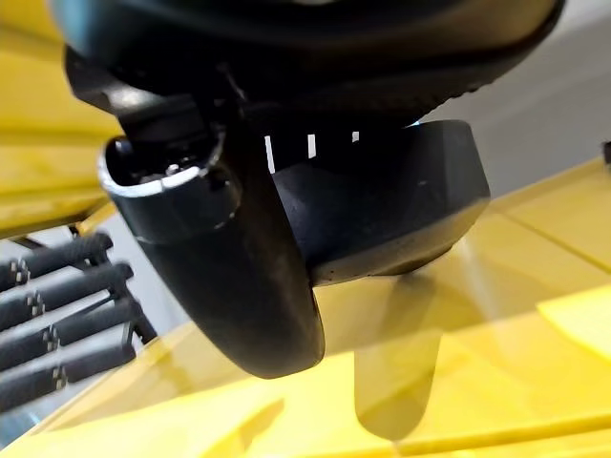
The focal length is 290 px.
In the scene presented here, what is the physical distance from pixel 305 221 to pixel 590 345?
0.417 ft

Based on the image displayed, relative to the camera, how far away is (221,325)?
72 mm

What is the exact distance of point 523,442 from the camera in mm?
101

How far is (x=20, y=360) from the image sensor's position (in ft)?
0.521

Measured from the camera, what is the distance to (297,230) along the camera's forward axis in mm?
78

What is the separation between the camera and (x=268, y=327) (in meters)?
0.074

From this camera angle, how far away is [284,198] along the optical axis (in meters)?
0.087

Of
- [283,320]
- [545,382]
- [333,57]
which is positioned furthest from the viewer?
[545,382]

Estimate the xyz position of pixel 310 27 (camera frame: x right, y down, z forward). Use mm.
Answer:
(1, -31, 42)

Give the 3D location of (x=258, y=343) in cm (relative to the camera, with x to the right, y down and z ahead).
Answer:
(-1.2, 2.8, 7.7)

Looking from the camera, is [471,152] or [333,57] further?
[471,152]

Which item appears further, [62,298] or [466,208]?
[62,298]

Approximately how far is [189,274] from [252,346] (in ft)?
0.093

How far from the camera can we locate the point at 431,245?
3.10 inches

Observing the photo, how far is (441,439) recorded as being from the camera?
11.2 cm

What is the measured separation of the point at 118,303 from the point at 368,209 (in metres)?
0.177

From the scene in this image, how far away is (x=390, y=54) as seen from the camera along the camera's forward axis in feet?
0.159

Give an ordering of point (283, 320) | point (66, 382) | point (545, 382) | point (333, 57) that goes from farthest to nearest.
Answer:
point (66, 382)
point (545, 382)
point (283, 320)
point (333, 57)

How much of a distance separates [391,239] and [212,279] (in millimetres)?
43

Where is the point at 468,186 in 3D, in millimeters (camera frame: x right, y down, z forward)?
(43, -14, 77)

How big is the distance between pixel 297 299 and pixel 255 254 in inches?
0.75

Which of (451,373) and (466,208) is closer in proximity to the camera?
(466,208)

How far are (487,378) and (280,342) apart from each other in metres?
0.095
